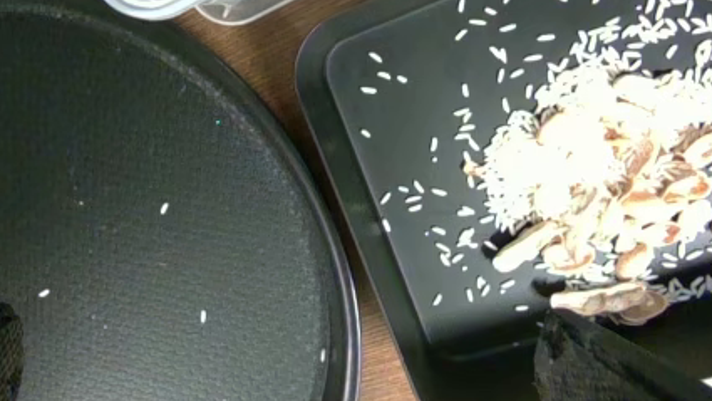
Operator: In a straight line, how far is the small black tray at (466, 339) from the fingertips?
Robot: 0.204 meters
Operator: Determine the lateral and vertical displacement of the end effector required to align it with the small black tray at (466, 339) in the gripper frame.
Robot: right 0.092 meters, down 0.130 meters
